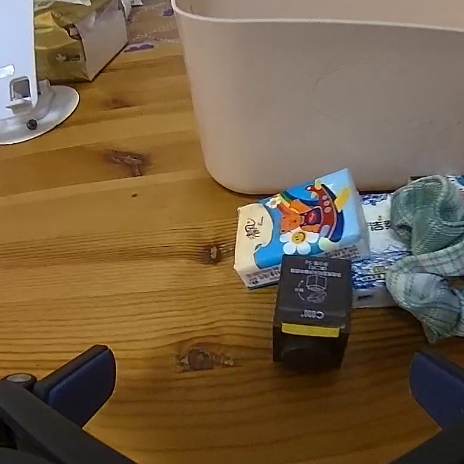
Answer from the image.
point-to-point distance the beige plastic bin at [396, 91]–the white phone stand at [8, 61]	29 centimetres.
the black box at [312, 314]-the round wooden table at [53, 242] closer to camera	The black box.
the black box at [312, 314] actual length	5 centimetres.
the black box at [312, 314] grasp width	3 centimetres.
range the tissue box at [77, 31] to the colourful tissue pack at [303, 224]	31 centimetres.
